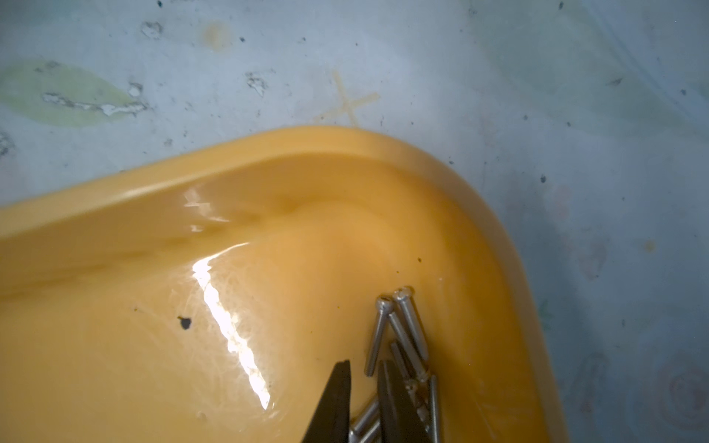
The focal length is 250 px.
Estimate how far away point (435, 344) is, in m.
0.12
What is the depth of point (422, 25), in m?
0.12
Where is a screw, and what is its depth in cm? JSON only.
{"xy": [385, 305], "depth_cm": 12.0}
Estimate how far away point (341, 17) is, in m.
0.12
